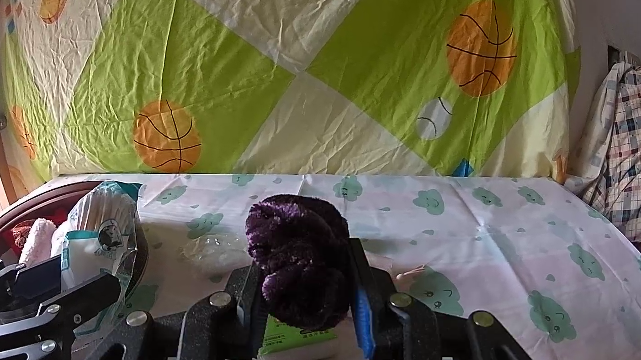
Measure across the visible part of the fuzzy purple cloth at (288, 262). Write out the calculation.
Real size: about 3.2 cm
Edge pixels: (255, 263), (347, 261)
Apparent size = sqrt((347 - 255)^2 + (263 - 261)^2) = 92 px
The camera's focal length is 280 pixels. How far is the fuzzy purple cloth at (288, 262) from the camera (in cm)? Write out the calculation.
Depth = focal length * real size / apparent size = 280 * 3.2 / 92 = 9.7 cm
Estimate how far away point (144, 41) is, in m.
0.380
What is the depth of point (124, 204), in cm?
16.6
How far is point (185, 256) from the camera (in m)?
0.279
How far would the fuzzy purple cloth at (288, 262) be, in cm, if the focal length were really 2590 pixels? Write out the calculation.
Depth = focal length * real size / apparent size = 2590 * 3.2 / 92 = 90.1 cm
